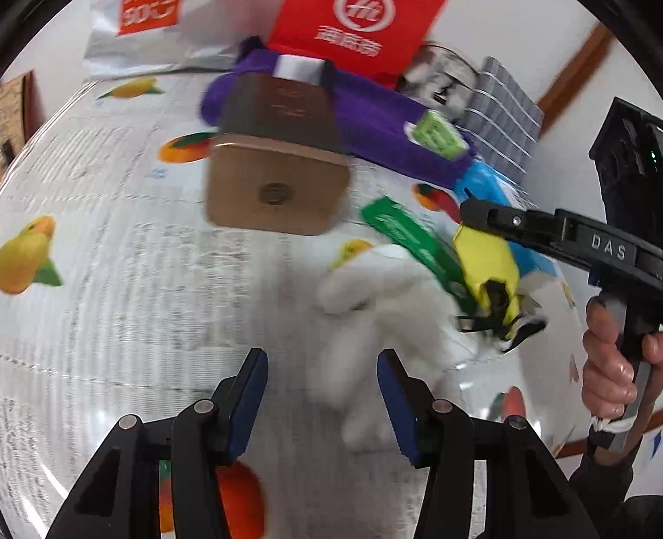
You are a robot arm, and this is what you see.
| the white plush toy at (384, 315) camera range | 0.149 m |
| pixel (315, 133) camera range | 0.141 m |
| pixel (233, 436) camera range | 0.064 m |
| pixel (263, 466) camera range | 0.099 m |
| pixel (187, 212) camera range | 0.154 m |
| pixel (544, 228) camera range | 0.109 m |
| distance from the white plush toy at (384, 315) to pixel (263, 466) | 0.104 m |
